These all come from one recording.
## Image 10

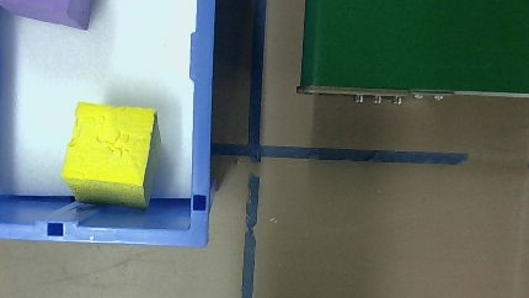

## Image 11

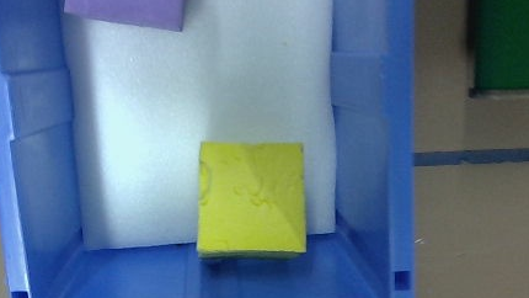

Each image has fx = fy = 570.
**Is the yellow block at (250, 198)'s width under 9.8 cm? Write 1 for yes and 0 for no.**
1

